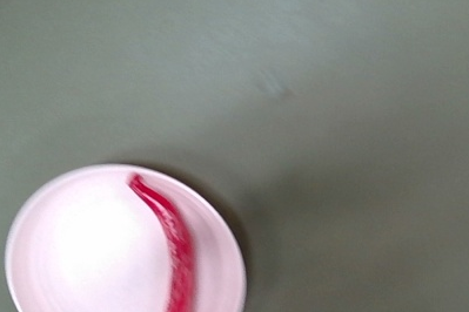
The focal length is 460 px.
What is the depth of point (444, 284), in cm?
41.5
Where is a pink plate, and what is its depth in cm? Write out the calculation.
Location: (87, 257)
Edges: (7, 241), (243, 302)
Size in the image = sqrt((243 - 7)^2 + (302 - 241)^2) = 244 px
Physical size ≈ 19.9 cm
Distance from the camera = focal length * physical size / size in the image = 460 * 19.9 / 244 = 37.5 cm
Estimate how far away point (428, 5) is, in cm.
34.5
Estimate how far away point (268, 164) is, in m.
0.378
